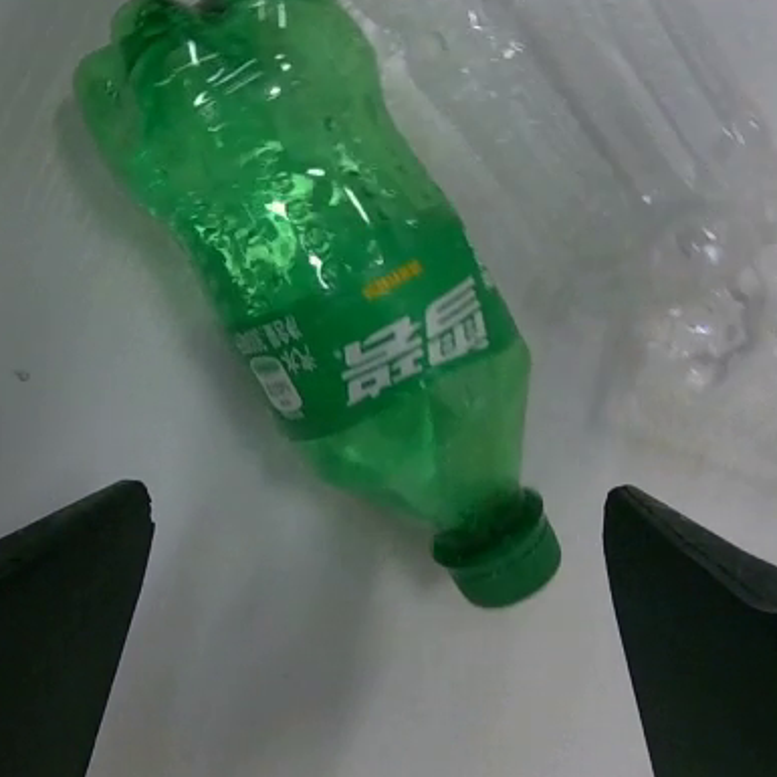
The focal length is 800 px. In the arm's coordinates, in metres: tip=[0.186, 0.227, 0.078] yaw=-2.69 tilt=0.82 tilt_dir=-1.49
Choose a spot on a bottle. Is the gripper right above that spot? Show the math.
Bottle: pixel (235, 107)
Going straight down, the gripper lands at: (328, 468)
Gap right in the picture ≈ -0.020 m
Gap up in the picture ≈ 0.075 m
Picture right, in the arm's axes = (cos(yaw), sin(yaw)) = (cos(-2.69), sin(-2.69)) = (-0.900, -0.436)
Picture up, in the arm's axes = (-sin(yaw), cos(yaw)) = (0.436, -0.900)
Move = gap right × picture right + gap up × picture up = -0.020 × (-0.900, -0.436) + 0.075 × (0.436, -0.900) = (0.051, -0.059) m
New position = tip + move = (0.186, 0.227) + (0.051, -0.059) = (0.237, 0.168) m
Length of the move = √(0.051² + (-0.059)²) = 0.078 m
Lined up (within 0.02 m)? 0.078 ≥ 0.02, so no
